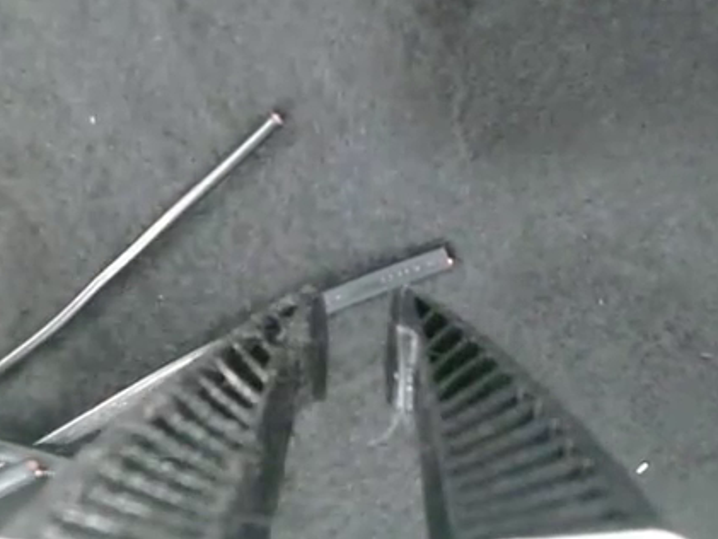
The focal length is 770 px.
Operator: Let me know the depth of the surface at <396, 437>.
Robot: Roughly 17.0 centimeters from the viewpoint.
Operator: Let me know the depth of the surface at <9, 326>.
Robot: Roughly 17.4 centimeters from the viewpoint.
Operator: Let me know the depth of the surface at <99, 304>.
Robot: Roughly 16.9 centimeters from the viewpoint.
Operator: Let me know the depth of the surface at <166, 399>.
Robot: Roughly 10.2 centimeters from the viewpoint.
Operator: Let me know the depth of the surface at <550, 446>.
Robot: Roughly 9.5 centimeters from the viewpoint.
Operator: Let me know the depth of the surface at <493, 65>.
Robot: Roughly 14.1 centimeters from the viewpoint.
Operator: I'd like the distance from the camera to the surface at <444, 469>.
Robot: Somewhere near 9.2 centimeters.
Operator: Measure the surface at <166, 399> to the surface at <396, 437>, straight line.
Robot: I'd say 7.8 centimeters.
